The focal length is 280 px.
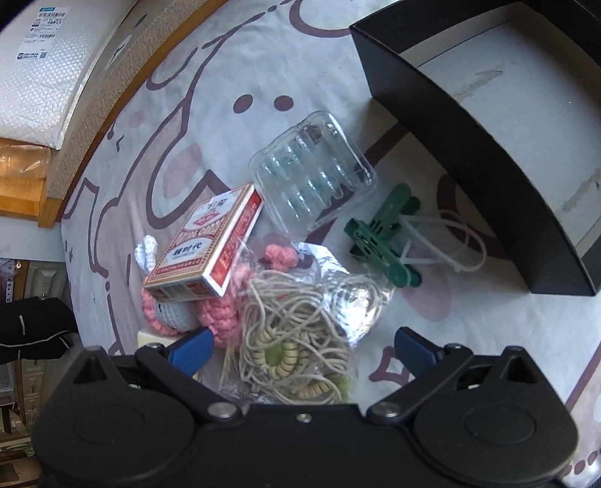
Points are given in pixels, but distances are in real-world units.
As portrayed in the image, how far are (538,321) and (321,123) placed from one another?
0.194 metres

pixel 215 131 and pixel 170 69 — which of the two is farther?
pixel 170 69

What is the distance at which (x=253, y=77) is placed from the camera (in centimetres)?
21.6

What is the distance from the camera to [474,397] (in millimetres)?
53

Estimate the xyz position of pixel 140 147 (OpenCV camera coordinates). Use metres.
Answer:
(-0.205, -0.140, 0.281)

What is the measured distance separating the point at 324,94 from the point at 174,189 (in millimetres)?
162

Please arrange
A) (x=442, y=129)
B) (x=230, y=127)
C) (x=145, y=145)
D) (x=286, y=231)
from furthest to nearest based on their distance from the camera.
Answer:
(x=145, y=145), (x=230, y=127), (x=286, y=231), (x=442, y=129)

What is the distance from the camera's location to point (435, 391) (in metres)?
0.061

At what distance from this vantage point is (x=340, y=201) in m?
0.171

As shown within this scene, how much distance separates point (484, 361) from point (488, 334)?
8.3 centimetres

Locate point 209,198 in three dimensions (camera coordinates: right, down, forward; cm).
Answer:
(-8.2, -5.2, 22.2)

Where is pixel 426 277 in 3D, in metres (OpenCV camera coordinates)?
(0.071, 0.010, 0.154)

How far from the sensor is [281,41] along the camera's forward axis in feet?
0.687

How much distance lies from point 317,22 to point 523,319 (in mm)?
298

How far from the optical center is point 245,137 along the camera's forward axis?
0.212 meters

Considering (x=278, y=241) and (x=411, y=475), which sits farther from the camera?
(x=278, y=241)

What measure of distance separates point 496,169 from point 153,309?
0.224m

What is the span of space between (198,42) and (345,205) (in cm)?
31.8

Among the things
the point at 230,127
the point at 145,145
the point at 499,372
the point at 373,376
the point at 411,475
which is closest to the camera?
the point at 411,475

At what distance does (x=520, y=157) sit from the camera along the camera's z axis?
0.131 m

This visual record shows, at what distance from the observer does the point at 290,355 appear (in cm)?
12.2

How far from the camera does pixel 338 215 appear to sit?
0.175 m
